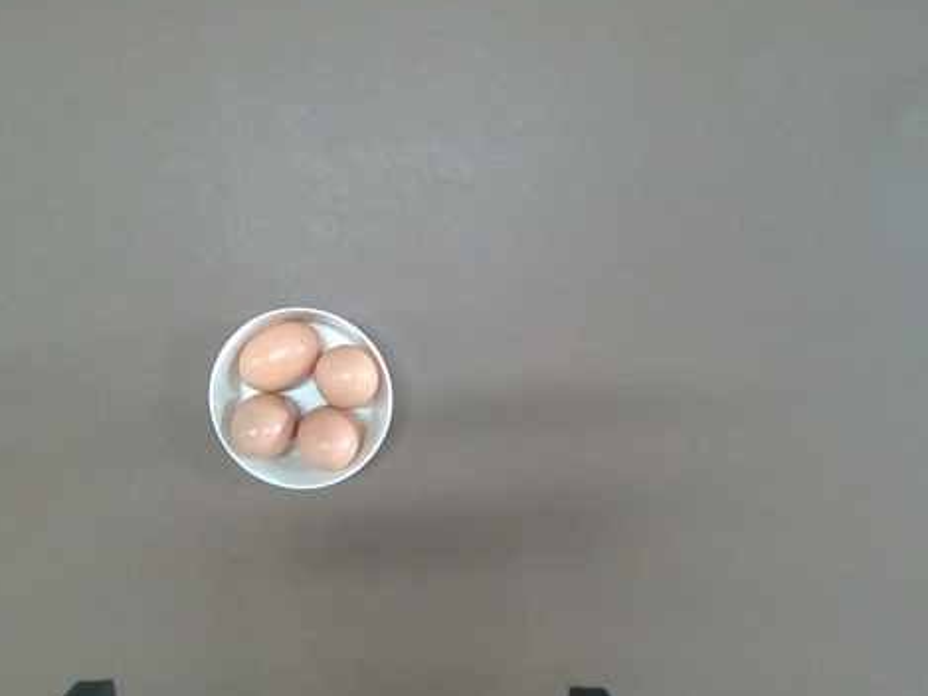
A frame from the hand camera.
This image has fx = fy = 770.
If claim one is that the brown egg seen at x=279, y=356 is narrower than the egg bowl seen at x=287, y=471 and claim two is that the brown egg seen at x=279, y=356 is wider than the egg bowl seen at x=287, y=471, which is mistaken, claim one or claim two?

Claim two.

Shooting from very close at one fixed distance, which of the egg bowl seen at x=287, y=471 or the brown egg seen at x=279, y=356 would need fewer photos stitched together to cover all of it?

The brown egg.

